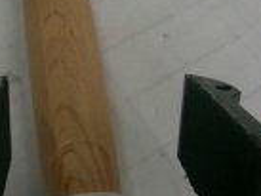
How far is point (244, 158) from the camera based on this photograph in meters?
0.077

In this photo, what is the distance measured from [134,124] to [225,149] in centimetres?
5.8

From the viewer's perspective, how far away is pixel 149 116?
0.139 meters

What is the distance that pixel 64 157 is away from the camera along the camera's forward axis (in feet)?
0.360

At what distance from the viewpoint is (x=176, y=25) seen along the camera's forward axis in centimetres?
15.6

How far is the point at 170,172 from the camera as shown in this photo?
0.436 ft

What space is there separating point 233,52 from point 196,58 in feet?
0.043

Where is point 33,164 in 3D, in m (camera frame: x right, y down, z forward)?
(-0.031, 0.021, 0.128)

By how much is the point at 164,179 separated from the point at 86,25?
2.12 inches

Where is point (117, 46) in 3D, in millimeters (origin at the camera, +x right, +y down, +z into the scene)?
(-5, -18, 149)

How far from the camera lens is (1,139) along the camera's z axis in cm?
8.6

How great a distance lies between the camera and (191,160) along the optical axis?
0.096m

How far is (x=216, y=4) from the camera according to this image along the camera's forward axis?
0.529 feet

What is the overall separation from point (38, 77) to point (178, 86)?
4.9cm
